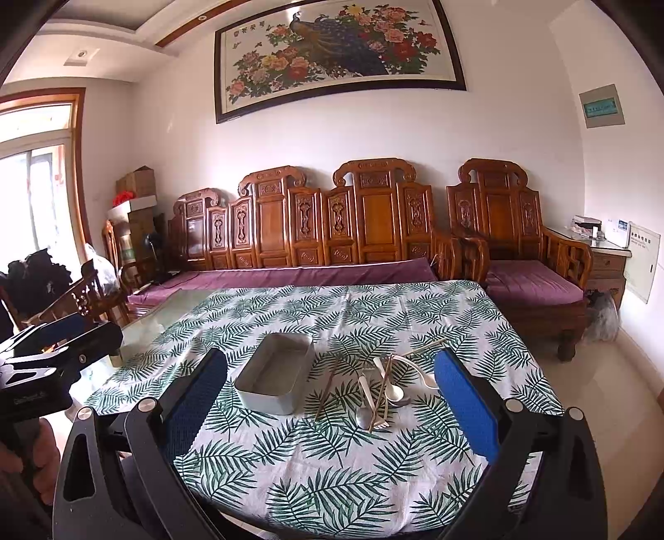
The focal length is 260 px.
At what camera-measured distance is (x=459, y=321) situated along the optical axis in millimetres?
651

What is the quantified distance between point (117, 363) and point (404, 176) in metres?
1.687

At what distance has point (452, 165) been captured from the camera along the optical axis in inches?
54.62

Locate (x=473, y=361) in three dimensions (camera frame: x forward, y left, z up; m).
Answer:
(0.493, -0.322, -0.182)

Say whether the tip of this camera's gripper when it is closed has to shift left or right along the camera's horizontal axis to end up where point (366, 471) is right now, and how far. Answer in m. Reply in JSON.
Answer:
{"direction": "right", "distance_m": 0.053}

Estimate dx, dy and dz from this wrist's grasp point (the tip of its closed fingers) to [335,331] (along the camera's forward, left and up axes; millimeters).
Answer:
(561, -11, -103)

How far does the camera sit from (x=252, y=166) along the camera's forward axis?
1.662 metres

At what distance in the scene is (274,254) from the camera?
1.714 meters

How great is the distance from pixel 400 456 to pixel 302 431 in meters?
0.174

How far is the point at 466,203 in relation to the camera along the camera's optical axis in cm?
138.8

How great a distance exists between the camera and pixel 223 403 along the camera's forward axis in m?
0.456

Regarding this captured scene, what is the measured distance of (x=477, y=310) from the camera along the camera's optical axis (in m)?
0.690

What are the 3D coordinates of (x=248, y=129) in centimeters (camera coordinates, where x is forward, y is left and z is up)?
(156.3, 59.6, 110.1)

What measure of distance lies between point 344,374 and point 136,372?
0.587m

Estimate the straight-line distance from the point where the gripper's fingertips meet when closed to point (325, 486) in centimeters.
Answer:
30.5

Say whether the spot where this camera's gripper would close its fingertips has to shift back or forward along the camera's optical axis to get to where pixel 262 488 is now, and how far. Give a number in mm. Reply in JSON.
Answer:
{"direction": "forward", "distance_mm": 149}

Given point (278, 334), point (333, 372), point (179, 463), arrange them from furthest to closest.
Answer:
point (278, 334) > point (333, 372) > point (179, 463)

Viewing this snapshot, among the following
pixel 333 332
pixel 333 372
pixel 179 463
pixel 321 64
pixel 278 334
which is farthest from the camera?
pixel 321 64

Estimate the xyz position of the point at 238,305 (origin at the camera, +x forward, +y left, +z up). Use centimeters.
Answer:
(90.8, 34.2, -9.3)

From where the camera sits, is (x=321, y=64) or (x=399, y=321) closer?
(x=399, y=321)

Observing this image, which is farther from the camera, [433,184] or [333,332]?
[433,184]

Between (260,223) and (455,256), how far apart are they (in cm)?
128.9

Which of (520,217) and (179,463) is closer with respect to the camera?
(179,463)

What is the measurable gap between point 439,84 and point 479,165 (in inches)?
23.87

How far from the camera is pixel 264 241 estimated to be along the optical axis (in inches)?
67.66

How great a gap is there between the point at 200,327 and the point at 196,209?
4.708 ft

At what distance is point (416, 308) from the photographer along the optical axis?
757 mm
